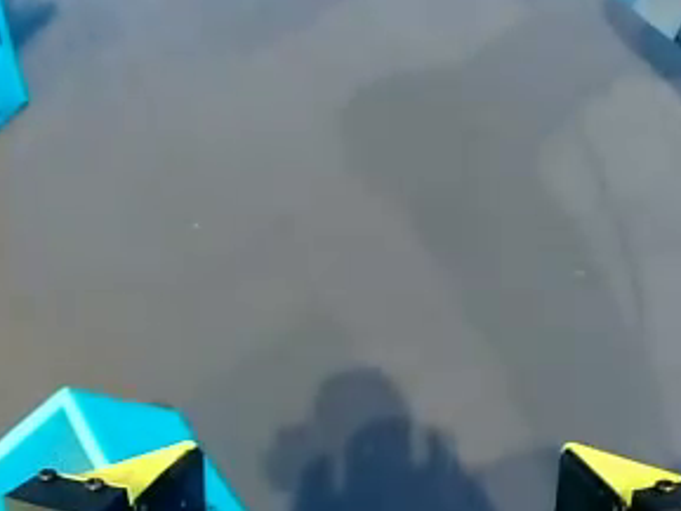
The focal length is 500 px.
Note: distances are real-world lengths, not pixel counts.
how far is it point x=272, y=425 to point x=359, y=187
Answer:
20.2 centimeters or so.
Would you say point x=272, y=425 lies more than 20 centimeters from where the camera is?
Answer:
Yes.
Depth estimate for point x=359, y=187, please.
Answer:
41.1 centimeters from the camera.
Can you tell how far point x=170, y=408 is from the camera?
Answer:
About 35.7 centimeters from the camera.
I need the actual distance from point x=672, y=375 to point x=609, y=95, not the on-screen one.
Answer:
Somewhere around 27.8 centimeters.
How far away from the viewer does point x=413, y=50 sit?
Answer:
The camera is 46.2 centimeters from point x=413, y=50.
